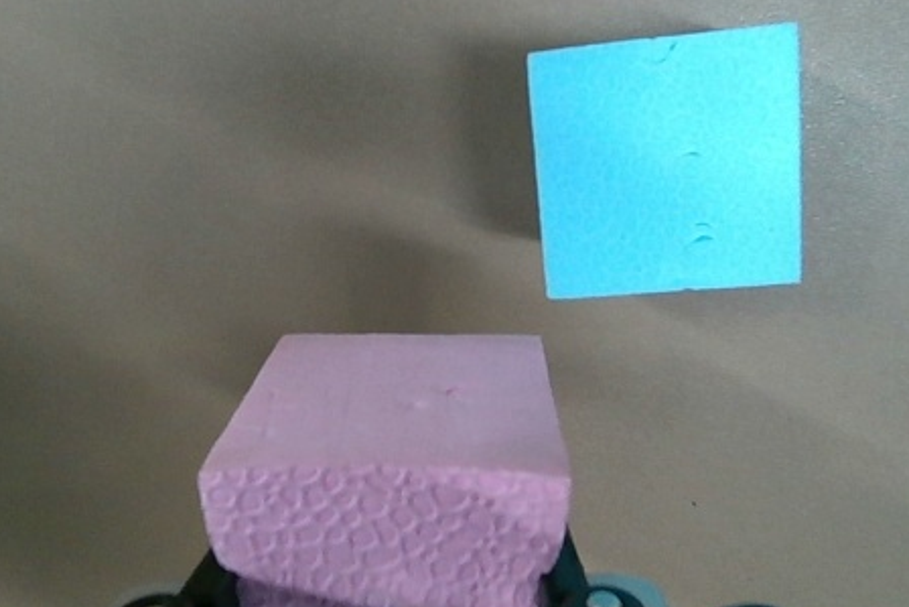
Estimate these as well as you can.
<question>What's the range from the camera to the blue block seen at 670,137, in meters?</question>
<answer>Roughly 0.174 m from the viewpoint.</answer>
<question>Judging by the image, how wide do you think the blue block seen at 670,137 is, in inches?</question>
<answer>Close to 2.2 in.</answer>
